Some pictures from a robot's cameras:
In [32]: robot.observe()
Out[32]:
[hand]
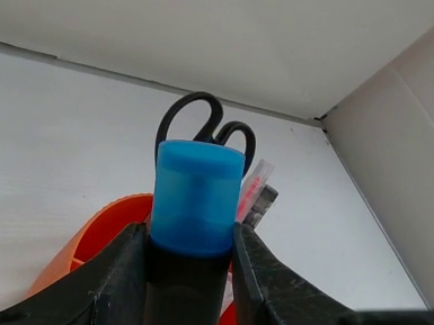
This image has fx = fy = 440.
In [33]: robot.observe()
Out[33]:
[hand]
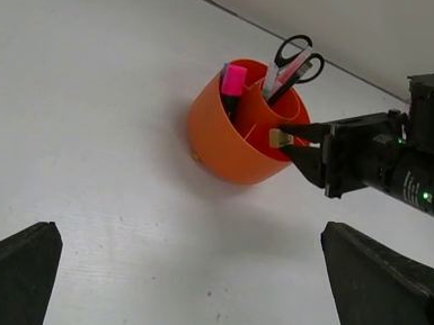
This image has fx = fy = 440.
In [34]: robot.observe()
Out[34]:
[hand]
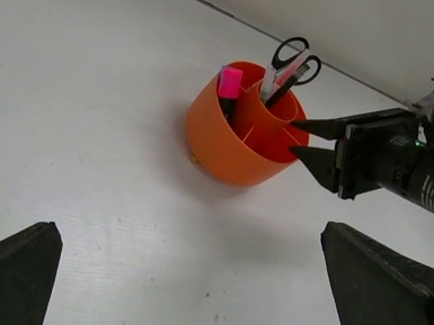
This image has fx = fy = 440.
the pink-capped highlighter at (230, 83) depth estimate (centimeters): 51.7
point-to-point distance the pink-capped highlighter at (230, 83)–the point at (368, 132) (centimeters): 16.7
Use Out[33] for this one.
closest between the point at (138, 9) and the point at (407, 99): point at (138, 9)
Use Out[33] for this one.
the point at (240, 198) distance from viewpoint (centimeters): 58.8
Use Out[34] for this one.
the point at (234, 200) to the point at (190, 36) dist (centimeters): 27.4
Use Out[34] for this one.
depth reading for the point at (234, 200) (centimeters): 58.4
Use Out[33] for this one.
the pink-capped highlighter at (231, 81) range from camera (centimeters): 52.0
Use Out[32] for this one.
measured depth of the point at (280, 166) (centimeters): 59.1
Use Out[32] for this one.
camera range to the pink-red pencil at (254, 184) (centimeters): 21.7
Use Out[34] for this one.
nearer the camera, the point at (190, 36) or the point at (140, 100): point at (140, 100)
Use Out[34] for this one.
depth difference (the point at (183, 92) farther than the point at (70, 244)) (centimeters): 18.8
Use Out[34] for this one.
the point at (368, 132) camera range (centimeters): 43.6
